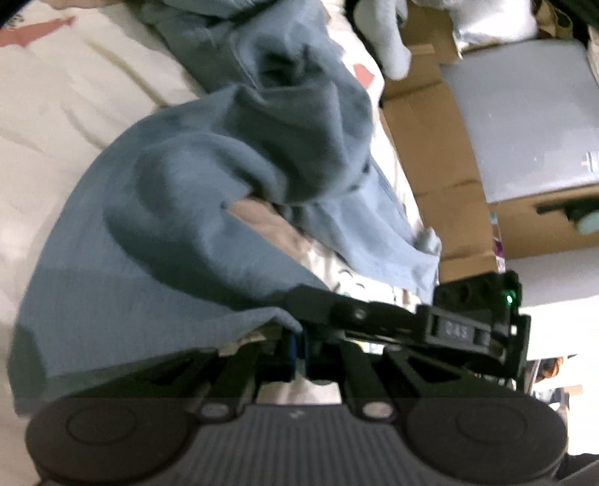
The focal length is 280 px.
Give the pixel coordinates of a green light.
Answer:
[510, 299]

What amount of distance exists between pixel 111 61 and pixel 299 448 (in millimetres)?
253

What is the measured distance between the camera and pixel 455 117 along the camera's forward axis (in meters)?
0.595

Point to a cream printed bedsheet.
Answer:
(75, 105)

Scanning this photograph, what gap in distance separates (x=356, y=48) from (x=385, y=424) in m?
0.598

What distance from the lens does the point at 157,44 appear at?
16.4 cm

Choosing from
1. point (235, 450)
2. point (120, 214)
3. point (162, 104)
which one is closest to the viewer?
point (235, 450)

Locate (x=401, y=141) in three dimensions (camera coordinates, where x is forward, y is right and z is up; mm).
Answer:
(706, 301, 348)

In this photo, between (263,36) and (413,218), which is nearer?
(263,36)

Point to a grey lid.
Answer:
(524,120)

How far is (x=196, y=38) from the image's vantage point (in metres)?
0.168

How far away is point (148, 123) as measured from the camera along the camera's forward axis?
0.491ft

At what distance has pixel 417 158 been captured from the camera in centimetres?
69.7

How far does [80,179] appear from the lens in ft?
0.408

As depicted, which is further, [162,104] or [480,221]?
[480,221]

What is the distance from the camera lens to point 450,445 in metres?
0.041

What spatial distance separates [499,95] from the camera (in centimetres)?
50.9

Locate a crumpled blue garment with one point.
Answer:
(180, 224)

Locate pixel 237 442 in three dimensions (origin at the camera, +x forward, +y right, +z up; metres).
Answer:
(0.047, -0.012, -0.037)

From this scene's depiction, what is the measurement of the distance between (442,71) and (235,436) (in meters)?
0.897

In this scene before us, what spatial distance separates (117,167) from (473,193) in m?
0.785
